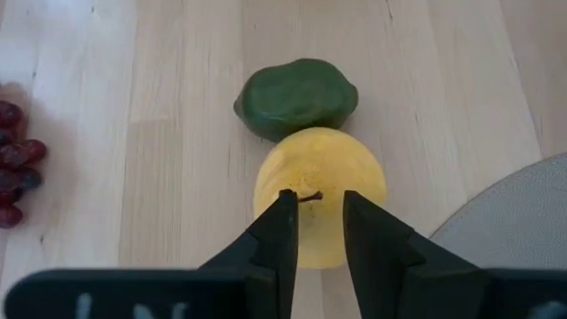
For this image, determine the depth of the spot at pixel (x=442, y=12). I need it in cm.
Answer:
21.8
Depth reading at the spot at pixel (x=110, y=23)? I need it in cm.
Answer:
27.1
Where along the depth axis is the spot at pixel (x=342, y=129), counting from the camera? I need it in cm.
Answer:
20.8
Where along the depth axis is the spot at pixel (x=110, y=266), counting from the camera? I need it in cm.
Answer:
21.3
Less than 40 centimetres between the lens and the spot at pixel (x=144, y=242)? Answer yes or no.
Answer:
yes
